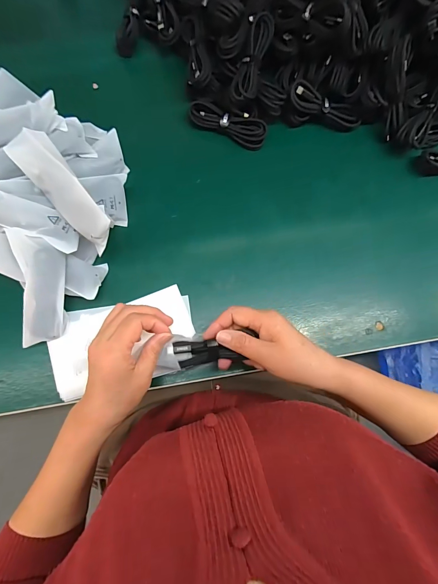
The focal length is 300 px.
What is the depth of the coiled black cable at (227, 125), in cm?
41.5
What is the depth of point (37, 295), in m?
0.340
